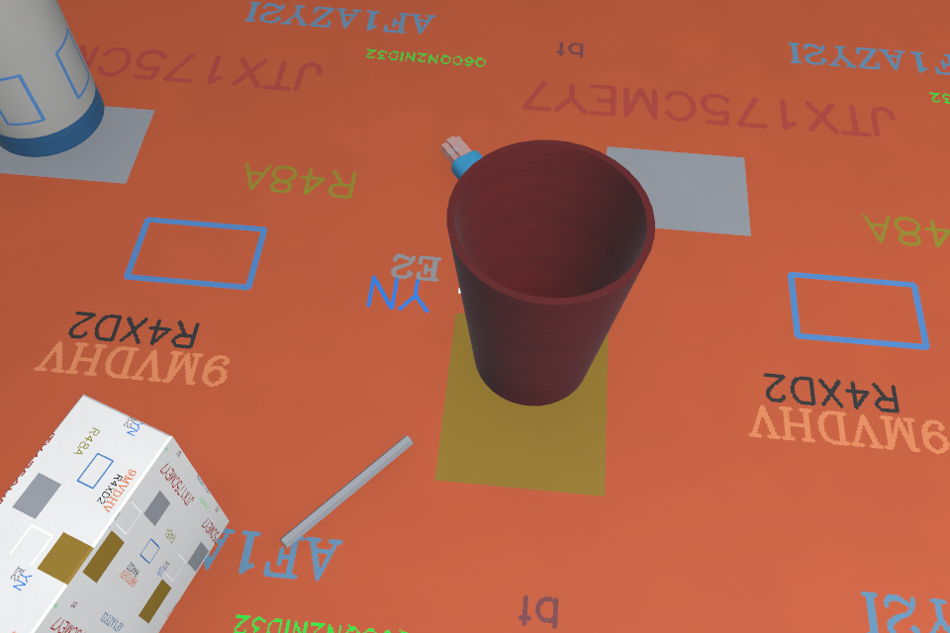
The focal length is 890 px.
Q: Along the viewing direction, how far away is pixel (8, 587)? Round it. Spell it out.
A: Eleven inches.
Q: Say which is nearer to the lens: the cup @ (545, 249) or pixel (157, 4).
A: The cup @ (545, 249).
Q: checking depth order, pixel (47, 64) or pixel (578, 236) nearer the camera?
A: Pixel (578, 236).
Q: Which is closest to the camera between pixel (165, 36) and pixel (681, 557)?
A: Pixel (681, 557).
Q: Find the distance between pixel (440, 206) and the camera. Round it. Spell it out.
A: Nineteen inches.
Q: If I drew a straight line from the cup @ (545, 249) to pixel (440, 206), how long would it be? Round it. Spell it out.
A: Four inches.
